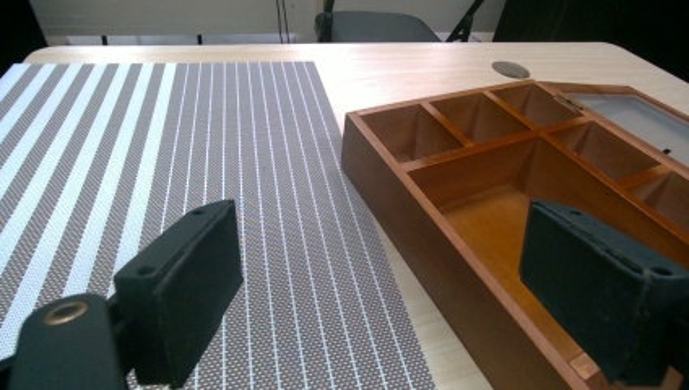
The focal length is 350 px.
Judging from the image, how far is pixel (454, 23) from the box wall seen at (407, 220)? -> 1.617 m
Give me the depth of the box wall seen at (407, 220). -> 0.211 m
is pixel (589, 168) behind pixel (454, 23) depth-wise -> no
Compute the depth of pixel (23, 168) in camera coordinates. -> 0.252 m
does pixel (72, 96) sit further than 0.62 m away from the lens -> no
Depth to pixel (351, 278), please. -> 0.215 m
